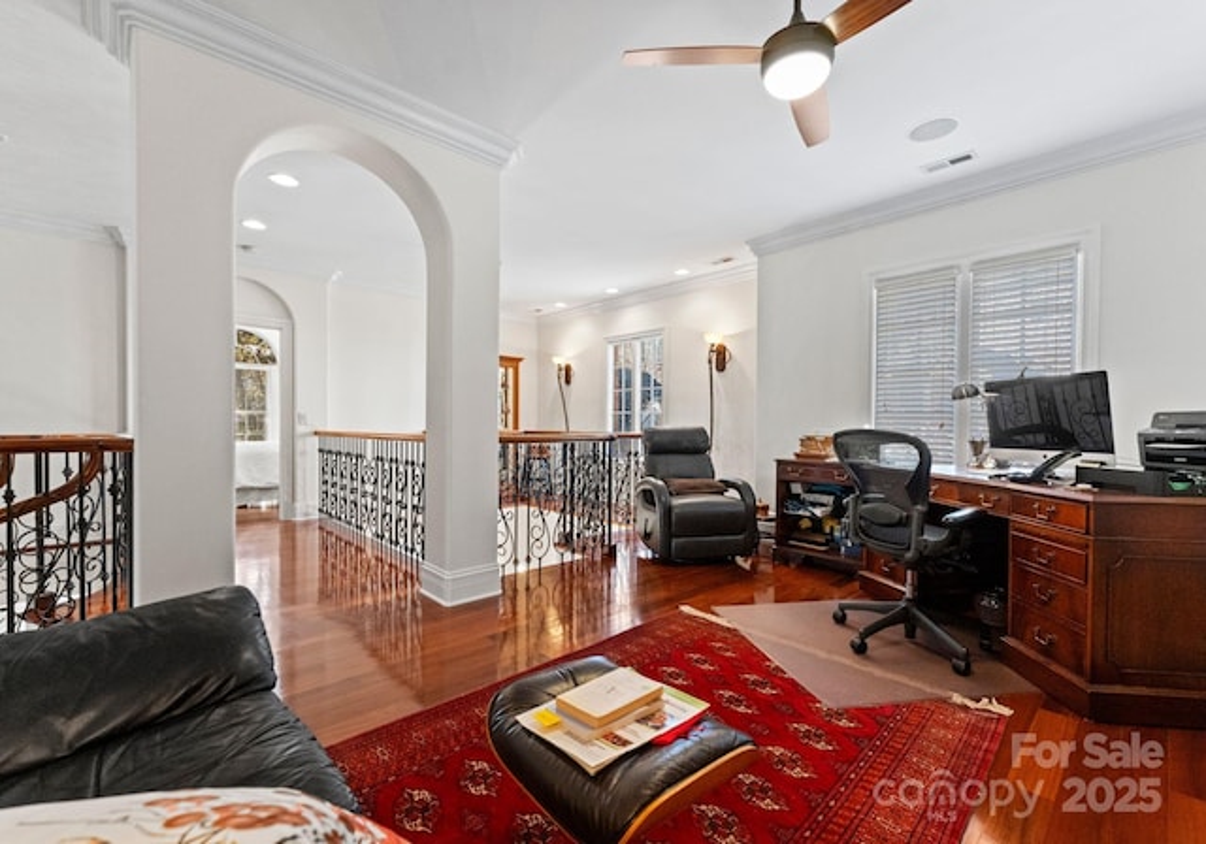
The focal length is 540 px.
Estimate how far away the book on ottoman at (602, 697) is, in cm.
139.4
